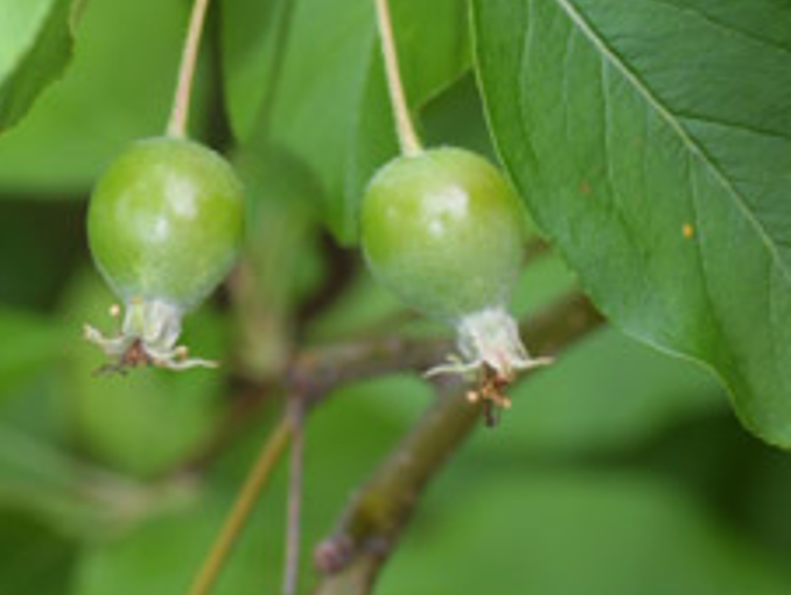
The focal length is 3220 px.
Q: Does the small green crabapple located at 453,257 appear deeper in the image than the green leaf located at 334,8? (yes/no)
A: no
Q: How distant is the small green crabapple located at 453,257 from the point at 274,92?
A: They're about 56 millimetres apart.
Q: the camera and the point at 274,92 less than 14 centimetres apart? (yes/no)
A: no
